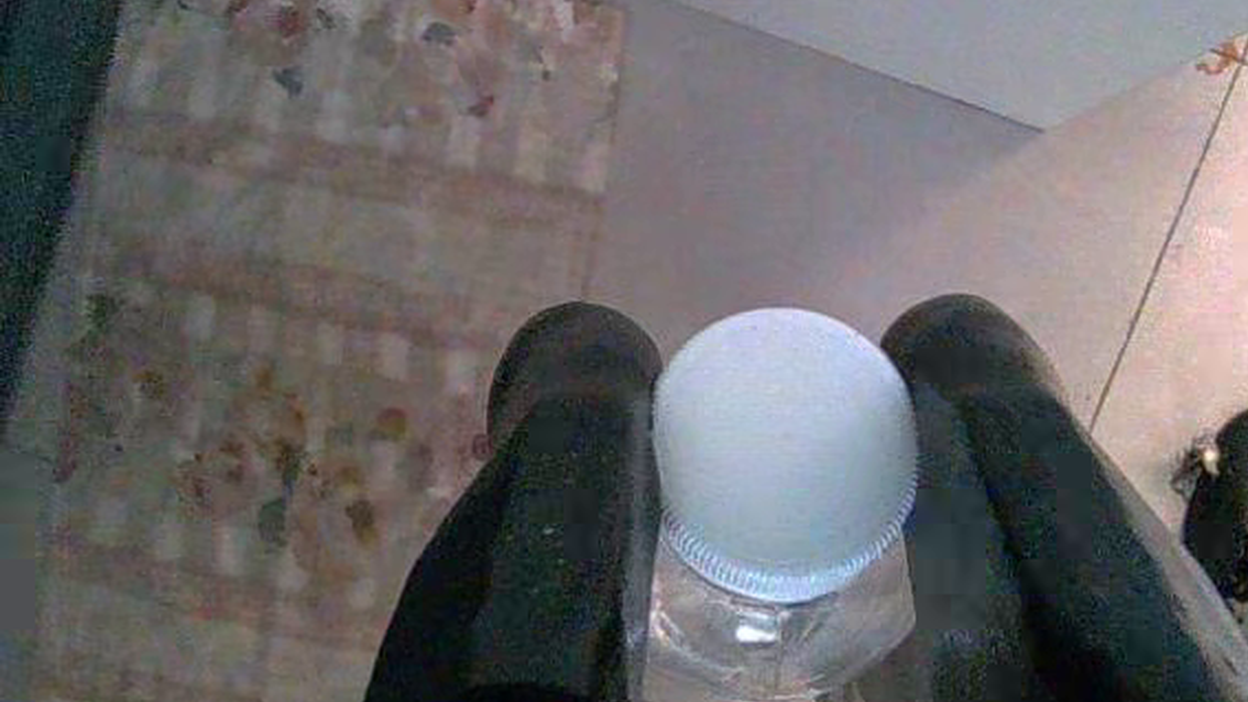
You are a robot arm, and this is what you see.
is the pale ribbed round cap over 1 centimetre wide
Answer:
Yep
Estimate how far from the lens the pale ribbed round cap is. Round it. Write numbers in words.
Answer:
Eight centimetres
